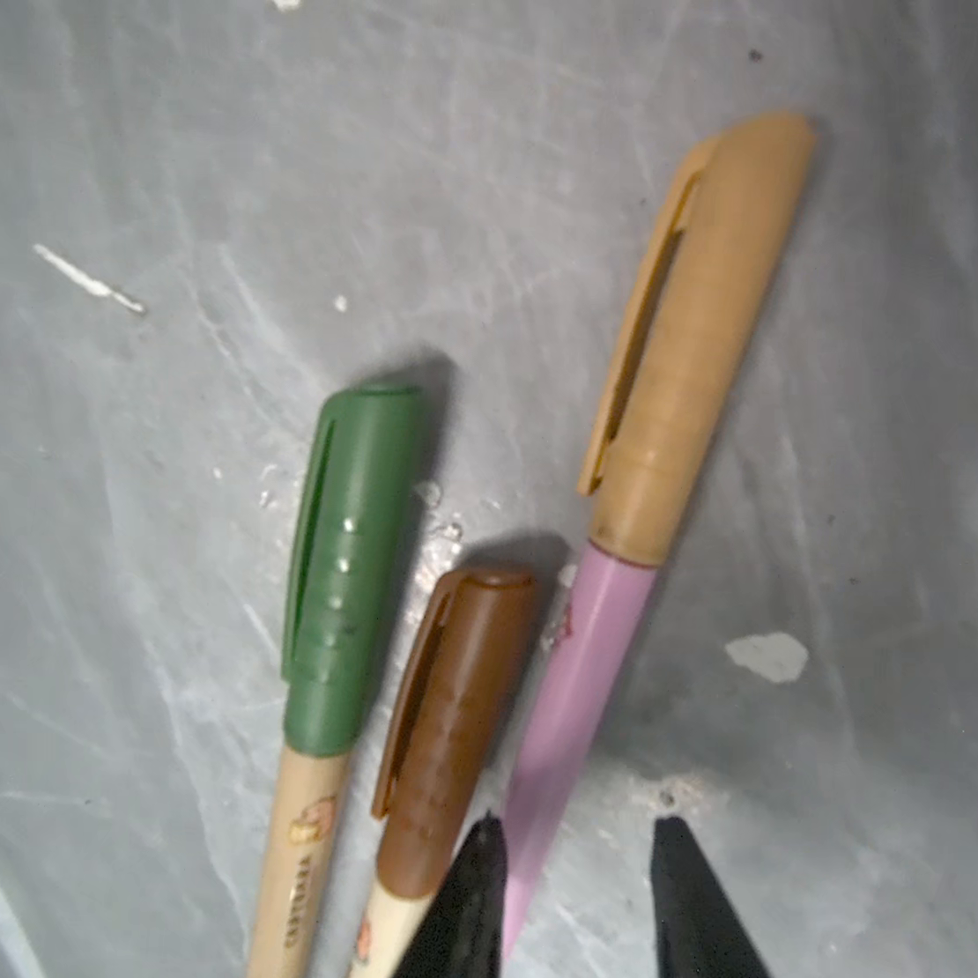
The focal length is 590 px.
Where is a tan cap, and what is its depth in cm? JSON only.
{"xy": [725, 218], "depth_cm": 7.7}
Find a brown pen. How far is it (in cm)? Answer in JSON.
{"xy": [478, 622], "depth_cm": 9.0}
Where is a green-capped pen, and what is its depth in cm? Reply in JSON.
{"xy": [367, 442], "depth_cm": 8.5}
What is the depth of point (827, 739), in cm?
10.3
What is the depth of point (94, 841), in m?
0.118
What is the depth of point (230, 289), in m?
0.094
